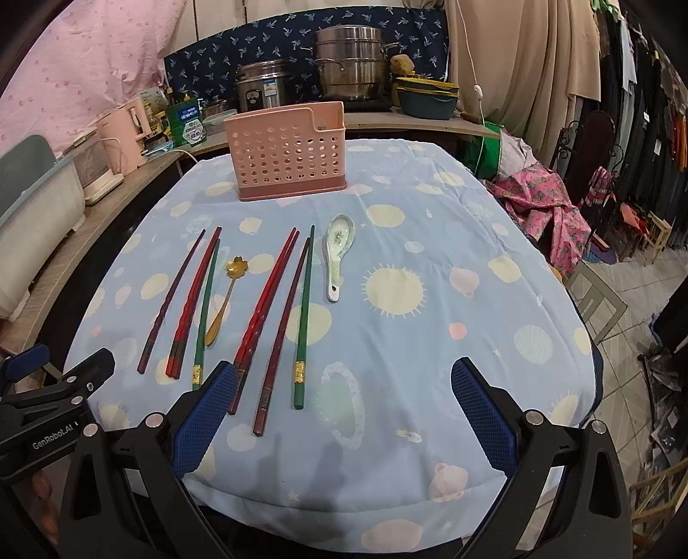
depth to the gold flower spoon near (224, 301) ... 0.269 m
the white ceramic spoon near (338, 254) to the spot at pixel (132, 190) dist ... 0.564 m
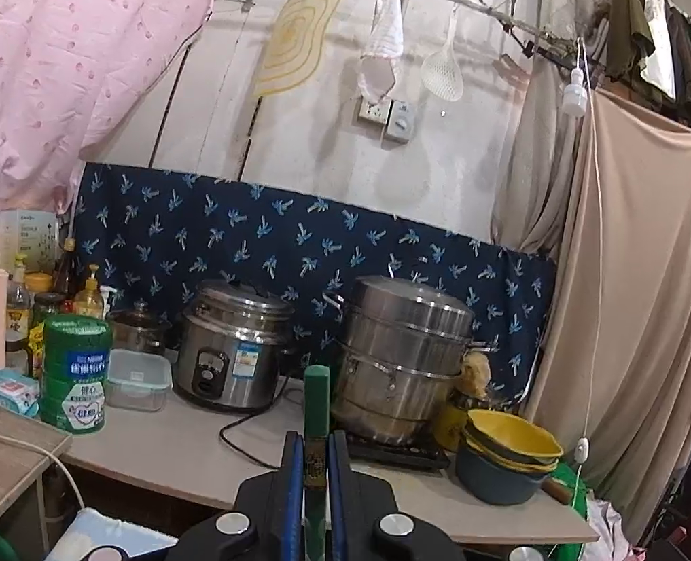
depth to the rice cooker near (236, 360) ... 0.838 m
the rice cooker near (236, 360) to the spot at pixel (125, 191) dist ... 0.624 m
